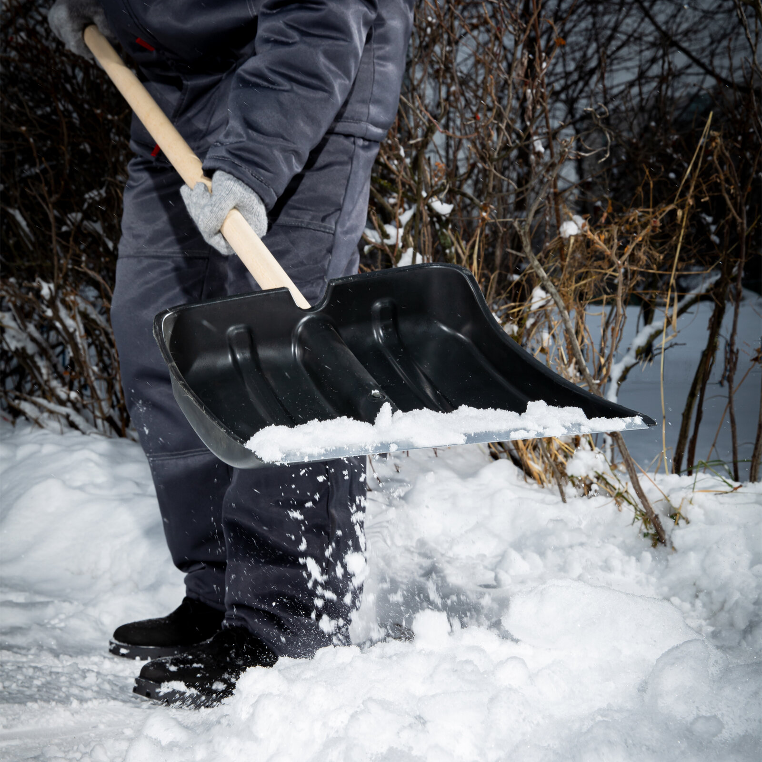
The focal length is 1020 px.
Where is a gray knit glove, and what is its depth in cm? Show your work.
Pixel: (221, 205)
Edges: (180, 194), (266, 218)
Span in the image = sqrt((266 - 180)^2 + (218 - 194)^2) = 89 px
Real span: about 12.7 cm
Depth = focal length * real span / span in the image = 1020 * 12.7 / 89 = 145.6 cm
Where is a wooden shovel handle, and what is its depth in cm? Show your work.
Pixel: (190, 166)
Edges: (87, 29), (304, 308)
Span in the image = sqrt((304 - 87)^2 + (308 - 29)^2) = 353 px
Real span: about 53.5 cm
Depth = focal length * real span / span in the image = 1020 * 53.5 / 353 = 154.6 cm
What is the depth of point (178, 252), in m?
1.61
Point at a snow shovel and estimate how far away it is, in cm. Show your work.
Pixel: (347, 354)
Edges: (85, 37), (645, 426)
Span in the image = sqrt((645 - 85)^2 + (426 - 37)^2) = 682 px
Real span: about 93.8 cm
Depth = focal length * real span / span in the image = 1020 * 93.8 / 682 = 140.3 cm
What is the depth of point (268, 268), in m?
1.44
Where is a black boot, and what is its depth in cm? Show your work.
Pixel: (204, 670)
Edges: (135, 693), (266, 647)
Span in the image = sqrt((266 - 135)^2 + (693 - 647)^2) = 139 px
Real span: about 19.9 cm
Depth = focal length * real span / span in the image = 1020 * 19.9 / 139 = 146.0 cm
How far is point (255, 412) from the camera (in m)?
1.34
